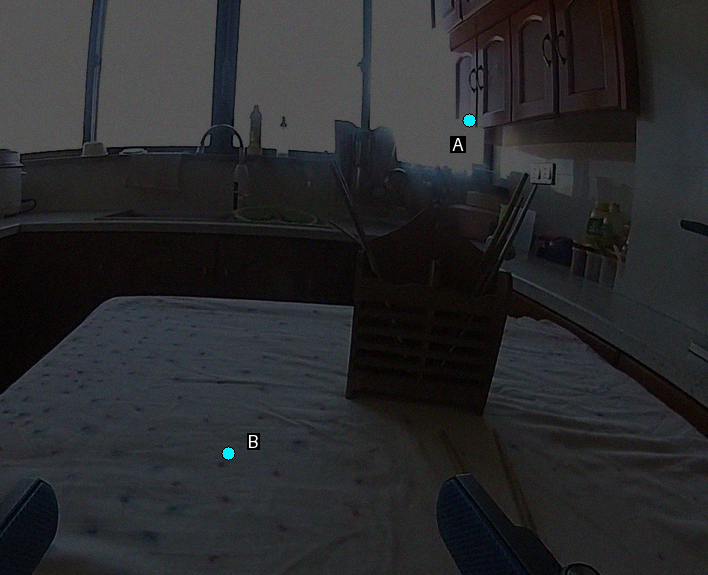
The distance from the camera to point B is 31 centimeters.
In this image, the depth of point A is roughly 187 centimeters.
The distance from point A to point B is 187 centimeters.
